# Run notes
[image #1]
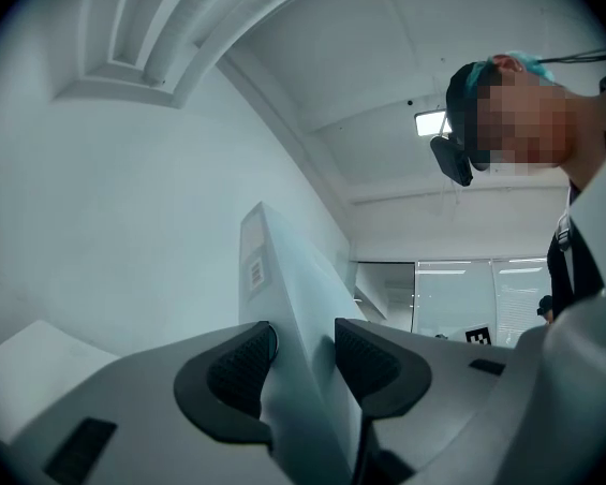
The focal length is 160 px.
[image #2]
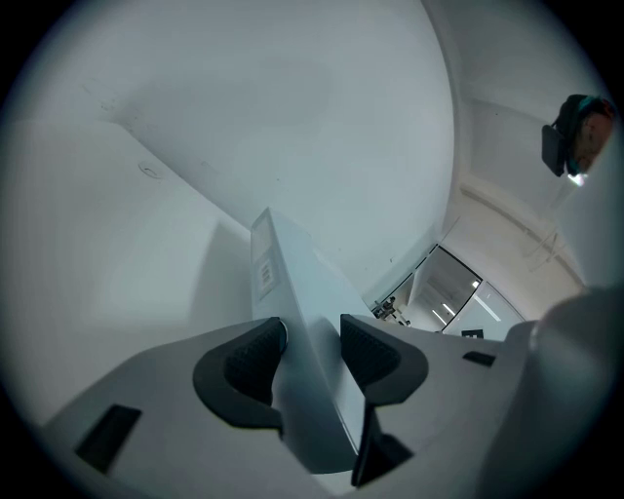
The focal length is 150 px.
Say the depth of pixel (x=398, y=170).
~2.2 feet

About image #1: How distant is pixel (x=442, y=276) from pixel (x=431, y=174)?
~3.9 feet

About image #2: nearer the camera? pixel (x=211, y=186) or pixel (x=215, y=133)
pixel (x=215, y=133)

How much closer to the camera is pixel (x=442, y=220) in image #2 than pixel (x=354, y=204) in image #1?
3.3 feet

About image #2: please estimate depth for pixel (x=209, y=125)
~0.9 feet

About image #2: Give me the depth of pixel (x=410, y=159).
~2.1 feet

